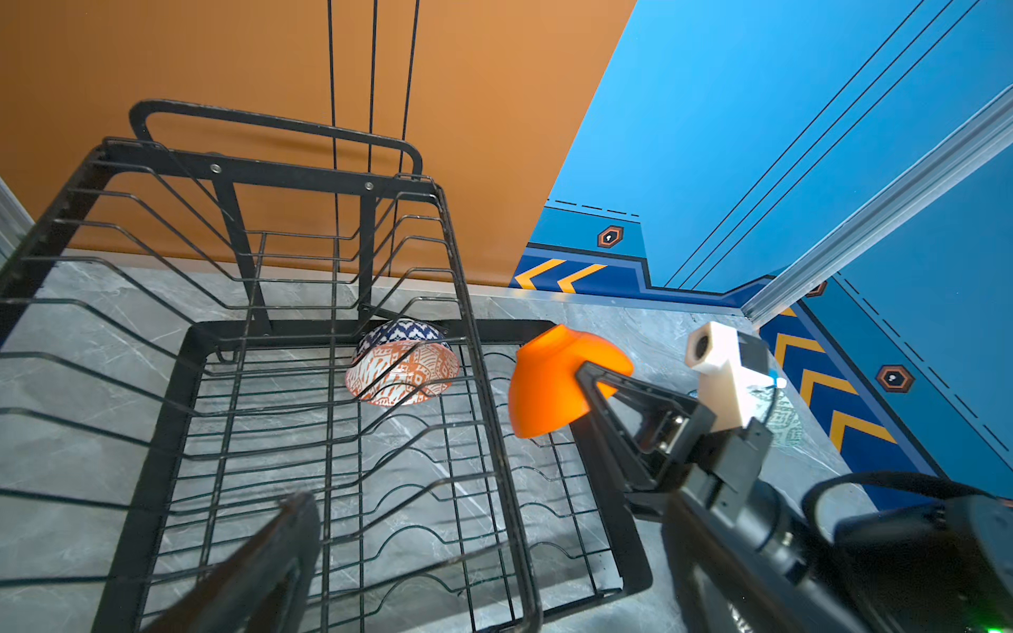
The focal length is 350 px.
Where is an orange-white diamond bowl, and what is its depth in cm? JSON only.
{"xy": [402, 364], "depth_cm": 35.2}
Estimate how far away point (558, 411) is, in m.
0.255
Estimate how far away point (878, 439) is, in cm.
61.0
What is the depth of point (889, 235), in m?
0.615
